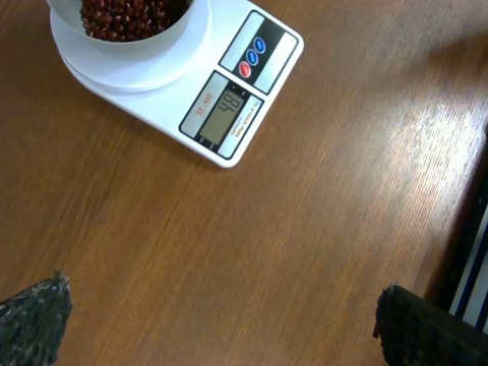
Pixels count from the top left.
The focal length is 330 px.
* **sideways alignment to the bowl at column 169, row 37:** left 5cm
* **claw tip to the scale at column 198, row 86 distance:** 24cm
* **hand move to the display at column 230, row 105:** right 0cm / up 0cm / forward 24cm
* **jaw tips to the bowl forward along the gripper's pointing direction:** 21cm
